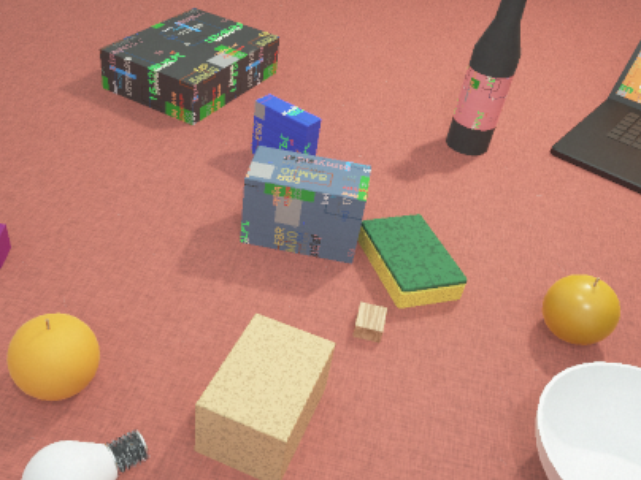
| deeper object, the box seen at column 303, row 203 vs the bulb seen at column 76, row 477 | the box |
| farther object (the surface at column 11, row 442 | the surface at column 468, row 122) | the surface at column 468, row 122 |
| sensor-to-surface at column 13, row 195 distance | 73 cm |
